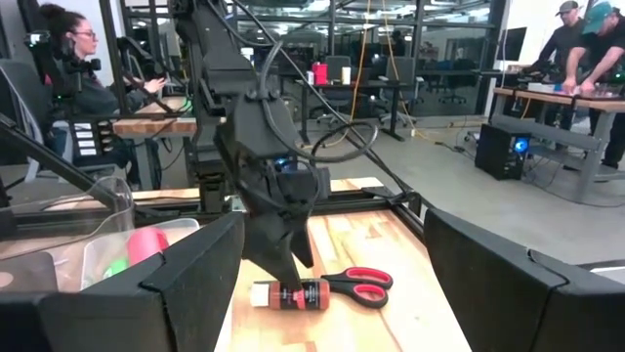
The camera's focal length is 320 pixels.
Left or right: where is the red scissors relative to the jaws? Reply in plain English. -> Right.
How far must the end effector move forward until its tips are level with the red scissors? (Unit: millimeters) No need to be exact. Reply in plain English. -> Estimated 271 millimetres.
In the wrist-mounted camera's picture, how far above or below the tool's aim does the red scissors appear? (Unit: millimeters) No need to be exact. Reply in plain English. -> Should be 244 millimetres down.
